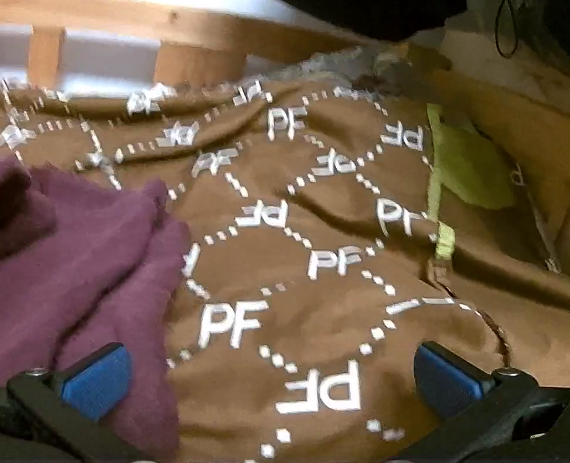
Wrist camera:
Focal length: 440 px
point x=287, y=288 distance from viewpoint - 23.9 cm
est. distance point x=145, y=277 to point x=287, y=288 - 7.7 cm
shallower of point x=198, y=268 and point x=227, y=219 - point x=198, y=268
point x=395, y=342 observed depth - 18.3 cm
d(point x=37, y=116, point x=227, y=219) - 24.1 cm
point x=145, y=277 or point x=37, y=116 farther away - point x=37, y=116
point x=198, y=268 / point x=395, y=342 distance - 12.9 cm
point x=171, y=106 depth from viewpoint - 37.5 cm
